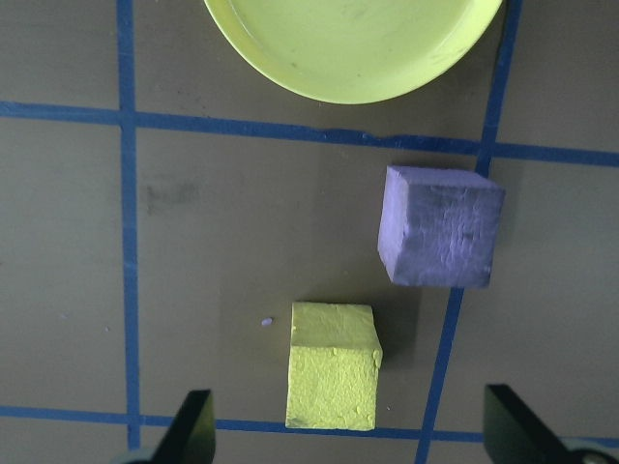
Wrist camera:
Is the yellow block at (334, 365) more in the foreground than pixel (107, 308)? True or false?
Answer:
True
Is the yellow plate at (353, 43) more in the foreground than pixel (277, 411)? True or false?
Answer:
True
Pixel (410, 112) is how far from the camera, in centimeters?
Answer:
29.5
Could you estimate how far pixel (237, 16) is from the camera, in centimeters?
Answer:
26.9
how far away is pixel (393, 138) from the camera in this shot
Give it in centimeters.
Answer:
29.9
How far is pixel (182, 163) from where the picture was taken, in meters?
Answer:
0.301
